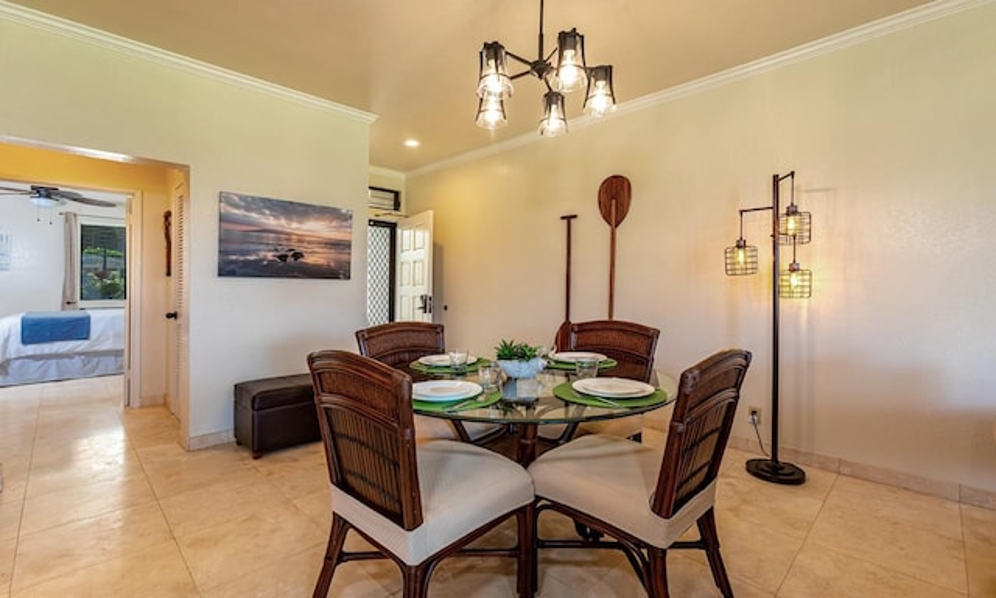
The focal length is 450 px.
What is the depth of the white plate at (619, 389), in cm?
169.4
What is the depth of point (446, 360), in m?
2.234
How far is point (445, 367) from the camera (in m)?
2.121
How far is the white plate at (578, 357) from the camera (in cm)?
231.2
